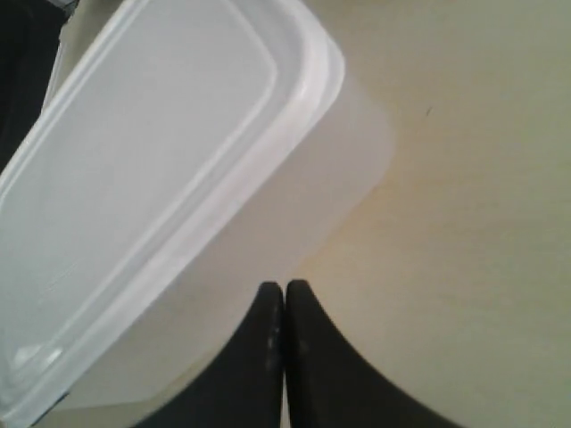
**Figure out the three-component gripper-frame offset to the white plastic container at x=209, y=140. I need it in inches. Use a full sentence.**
Along the gripper's own axes, the white plastic container is offset from the fingertips by 0.9 in to the left, 1.5 in up and 1.5 in forward.

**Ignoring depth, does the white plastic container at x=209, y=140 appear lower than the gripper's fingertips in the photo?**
No.

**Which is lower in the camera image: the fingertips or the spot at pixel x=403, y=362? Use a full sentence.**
The spot at pixel x=403, y=362 is lower in the camera image.

